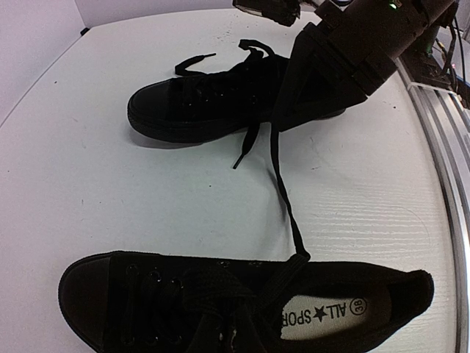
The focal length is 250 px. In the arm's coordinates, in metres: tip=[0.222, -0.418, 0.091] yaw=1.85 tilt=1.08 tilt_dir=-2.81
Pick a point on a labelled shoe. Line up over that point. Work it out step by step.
Labelled shoe: at (126, 301)
Where the gripper would land: (241, 313)
Gap right in the picture: about -0.070 m
Gap up in the picture: about 0.000 m
Picture right, in the arm's axes = (cos(yaw), sin(yaw)) = (cos(1.85), sin(1.85)) = (-0.276, 0.961)
Picture up, in the arm's axes = (-sin(yaw), cos(yaw)) = (-0.961, -0.276)
Move = gap right * picture right + gap up * picture up = -0.070 * (-0.276, 0.961) + 0.000 * (-0.961, -0.276) = (0.019, -0.067) m
Goal = tip + move = (0.222, -0.418) + (0.019, -0.067) = (0.241, -0.485) m
Length of the move = sqrt(0.019^2 + (-0.067)^2) = 0.070 m
Already lined up (within 0.02 m)? 0.070 >= 0.02, so no
